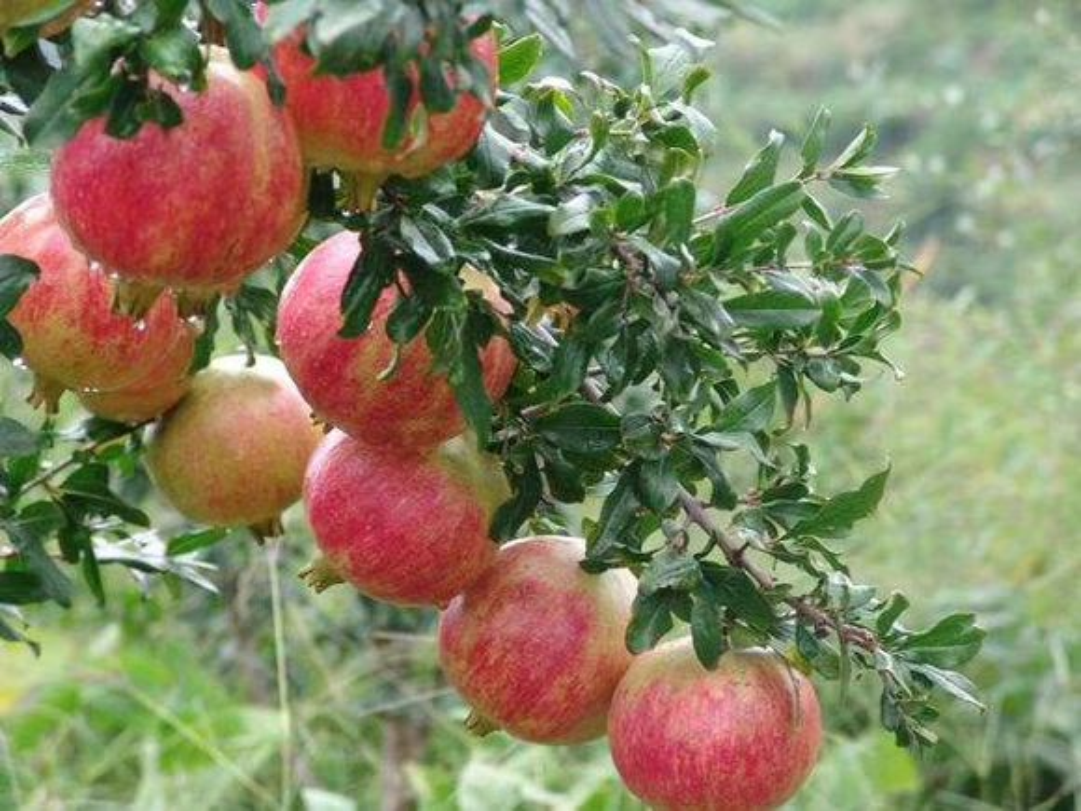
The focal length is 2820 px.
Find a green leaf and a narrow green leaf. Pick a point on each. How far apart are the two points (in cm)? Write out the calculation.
Green leaf: pixel (366, 288), depth ≈ 105.5 cm
Narrow green leaf: pixel (845, 509), depth ≈ 116.8 cm
Offset across the image ≈ 21.0 cm
Depth offset = 116.8 - 105.5 = 11.3 cm
Distance = √(offset across the image² + depth offset²) = √(21.0² + 11.3²) = 23.8 cm
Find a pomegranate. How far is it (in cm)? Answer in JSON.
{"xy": [187, 192], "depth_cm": 97.5}
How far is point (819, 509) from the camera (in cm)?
118.0
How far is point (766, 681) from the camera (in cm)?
117.8
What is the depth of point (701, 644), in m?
1.142
